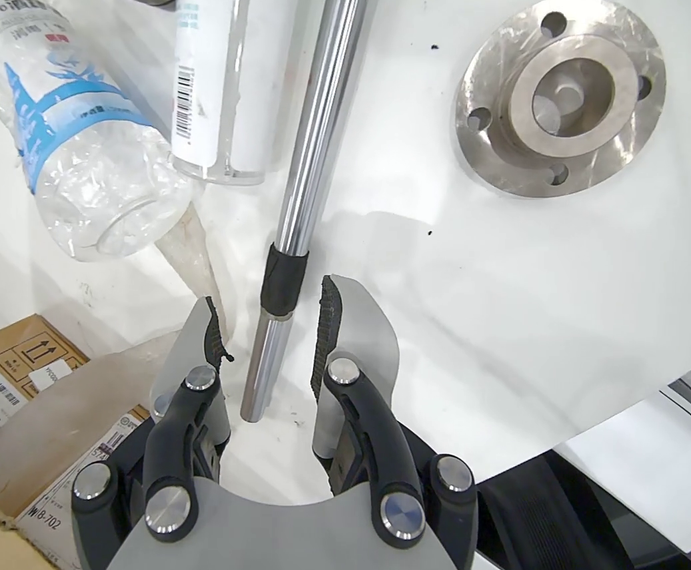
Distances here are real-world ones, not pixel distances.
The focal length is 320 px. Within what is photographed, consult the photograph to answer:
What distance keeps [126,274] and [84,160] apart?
0.367 feet

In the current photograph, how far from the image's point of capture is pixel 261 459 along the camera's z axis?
9.19 inches

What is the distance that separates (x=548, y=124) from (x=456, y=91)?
32 millimetres

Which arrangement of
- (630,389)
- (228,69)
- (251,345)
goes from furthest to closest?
(251,345)
(630,389)
(228,69)

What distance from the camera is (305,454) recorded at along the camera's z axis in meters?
0.21

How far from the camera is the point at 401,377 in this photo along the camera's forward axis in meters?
0.17

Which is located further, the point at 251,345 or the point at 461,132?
the point at 251,345

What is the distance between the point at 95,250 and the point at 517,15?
0.600 feet

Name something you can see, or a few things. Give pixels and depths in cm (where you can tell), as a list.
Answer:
- white tube (222,64): 9.9 cm
- clear plastic bottle (61,126)
- steel flange (560,96): 10.9 cm
- chrome rod (315,105): 11.8 cm

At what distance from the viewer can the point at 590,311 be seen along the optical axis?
129 millimetres

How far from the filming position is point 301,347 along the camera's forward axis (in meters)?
0.18

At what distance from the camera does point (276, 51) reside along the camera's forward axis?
0.352 feet

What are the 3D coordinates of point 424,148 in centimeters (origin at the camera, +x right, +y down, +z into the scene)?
(2.8, -5.1, 12.4)

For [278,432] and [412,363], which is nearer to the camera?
[412,363]

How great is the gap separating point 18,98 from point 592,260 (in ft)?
0.74

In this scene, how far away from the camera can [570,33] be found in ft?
0.33

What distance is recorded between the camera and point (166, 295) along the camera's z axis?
0.645 ft

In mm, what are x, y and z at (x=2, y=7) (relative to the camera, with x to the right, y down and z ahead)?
(-134, -112, 98)
